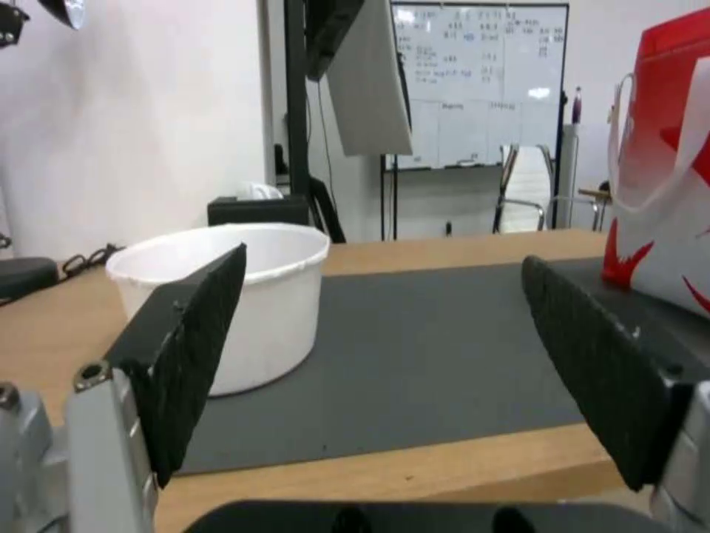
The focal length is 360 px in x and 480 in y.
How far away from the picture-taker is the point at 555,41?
2999mm

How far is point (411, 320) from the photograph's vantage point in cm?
48.2

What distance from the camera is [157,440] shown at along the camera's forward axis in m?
0.079

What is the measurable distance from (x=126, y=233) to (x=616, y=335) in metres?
0.911

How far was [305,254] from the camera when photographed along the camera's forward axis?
17.90 inches

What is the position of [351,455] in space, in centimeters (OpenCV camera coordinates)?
(-0.2, 10.9, 27.8)

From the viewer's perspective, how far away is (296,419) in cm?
31.4

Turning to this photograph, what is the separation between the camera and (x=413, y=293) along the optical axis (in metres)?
0.564

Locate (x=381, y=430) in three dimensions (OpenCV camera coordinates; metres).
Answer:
(0.024, 0.102, 0.300)

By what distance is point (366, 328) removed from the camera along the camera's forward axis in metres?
0.462

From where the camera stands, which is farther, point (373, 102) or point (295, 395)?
point (373, 102)

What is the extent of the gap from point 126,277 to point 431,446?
0.278m

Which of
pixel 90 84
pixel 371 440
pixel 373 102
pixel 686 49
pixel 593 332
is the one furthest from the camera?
pixel 373 102

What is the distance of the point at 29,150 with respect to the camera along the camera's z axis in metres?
0.731

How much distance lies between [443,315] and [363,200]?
105.80 inches

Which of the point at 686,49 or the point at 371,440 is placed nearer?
the point at 371,440

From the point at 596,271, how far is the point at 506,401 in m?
0.441

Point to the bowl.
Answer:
(244, 296)

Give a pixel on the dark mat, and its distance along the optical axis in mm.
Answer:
(414, 348), 415 mm
